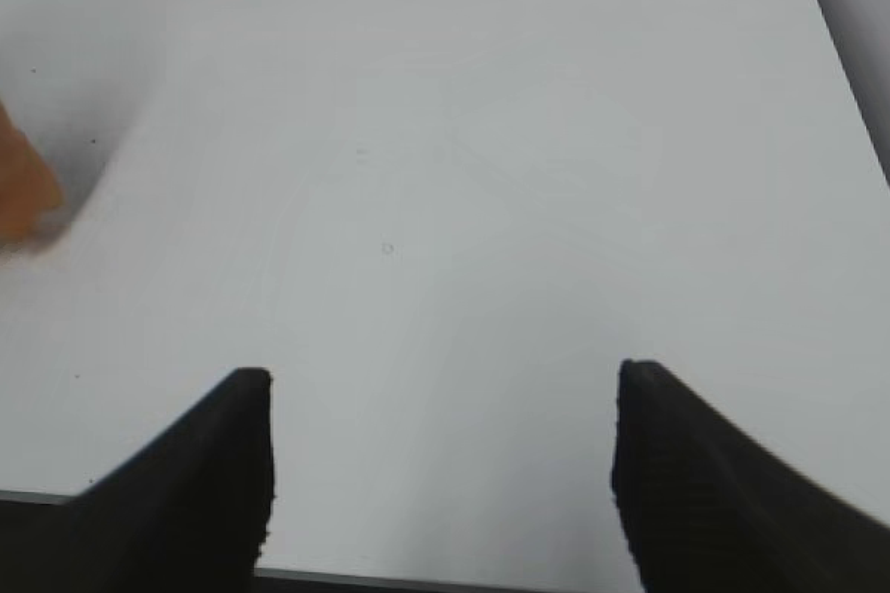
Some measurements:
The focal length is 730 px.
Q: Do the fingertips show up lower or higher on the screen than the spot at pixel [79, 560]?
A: In the 2D image, the fingertips appear higher than the spot at pixel [79, 560].
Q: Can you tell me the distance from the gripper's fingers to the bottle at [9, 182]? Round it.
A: Around 14 in to the bottle at [9, 182].
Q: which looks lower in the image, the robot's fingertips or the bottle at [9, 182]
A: In the image, the robot's fingertips appear lower than the bottle at [9, 182].
